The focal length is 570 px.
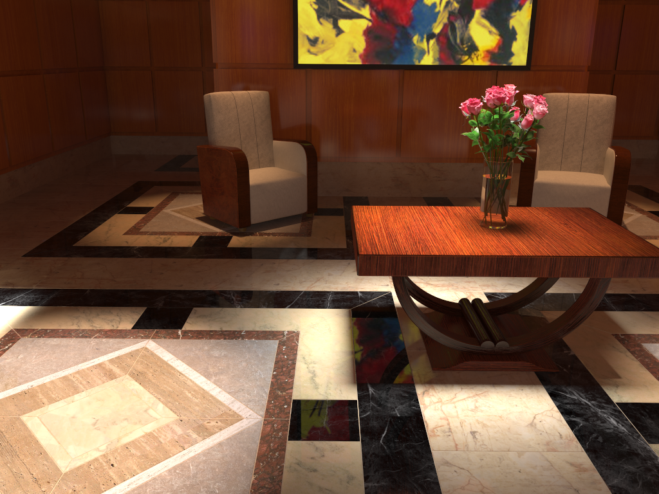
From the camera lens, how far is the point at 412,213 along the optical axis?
2644 mm

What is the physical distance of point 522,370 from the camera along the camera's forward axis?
2.33 meters

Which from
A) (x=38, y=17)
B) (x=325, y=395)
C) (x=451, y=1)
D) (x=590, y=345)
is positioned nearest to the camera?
(x=325, y=395)

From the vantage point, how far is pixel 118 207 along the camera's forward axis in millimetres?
4790

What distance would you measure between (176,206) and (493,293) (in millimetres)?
2850

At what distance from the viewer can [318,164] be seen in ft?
16.9

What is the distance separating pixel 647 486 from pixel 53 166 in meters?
5.73

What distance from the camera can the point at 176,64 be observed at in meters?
6.98

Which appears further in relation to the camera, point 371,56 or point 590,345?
point 371,56

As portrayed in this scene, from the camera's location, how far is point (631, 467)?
70.5 inches

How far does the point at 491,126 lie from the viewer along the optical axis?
2.31m

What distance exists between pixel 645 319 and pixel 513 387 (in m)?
1.04

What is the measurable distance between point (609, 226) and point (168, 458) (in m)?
1.99

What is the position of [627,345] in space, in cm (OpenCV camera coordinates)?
(134, 54, 256)

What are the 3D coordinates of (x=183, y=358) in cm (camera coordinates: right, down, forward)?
(-62, 57, 242)

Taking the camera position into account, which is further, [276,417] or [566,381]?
[566,381]

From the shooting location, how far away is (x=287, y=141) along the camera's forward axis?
450 cm

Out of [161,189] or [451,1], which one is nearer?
[451,1]

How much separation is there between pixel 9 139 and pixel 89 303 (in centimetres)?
278

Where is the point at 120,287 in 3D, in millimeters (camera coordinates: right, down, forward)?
(-1157, 348, 3149)

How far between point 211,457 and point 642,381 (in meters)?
1.69

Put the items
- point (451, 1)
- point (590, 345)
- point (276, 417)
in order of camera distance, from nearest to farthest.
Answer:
point (276, 417) → point (590, 345) → point (451, 1)

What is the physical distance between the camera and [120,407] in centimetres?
208
